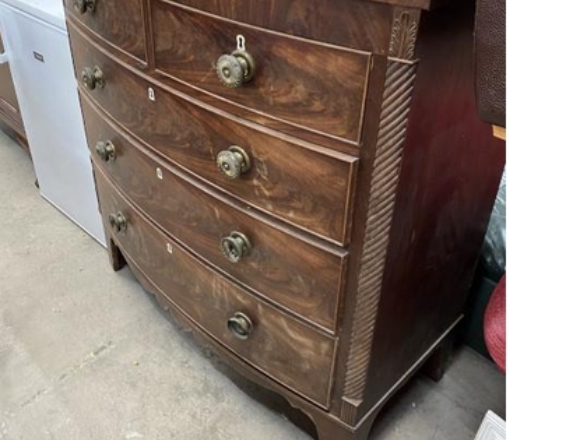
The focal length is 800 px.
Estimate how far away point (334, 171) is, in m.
1.594
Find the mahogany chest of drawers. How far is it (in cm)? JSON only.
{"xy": [285, 127], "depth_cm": 162.6}
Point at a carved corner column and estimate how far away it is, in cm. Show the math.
Pixel: (382, 204)
Endpoints: (351, 425), (407, 9)
Apparent size = √((407 − 351)² + (425 − 9)²) = 420 px
True size ≈ 83.0 cm
Distance = focal length × true size ÷ apparent size = 800 × 83.0 ÷ 420 = 158.1 cm
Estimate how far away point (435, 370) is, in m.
2.345
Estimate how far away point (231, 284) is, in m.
1.982
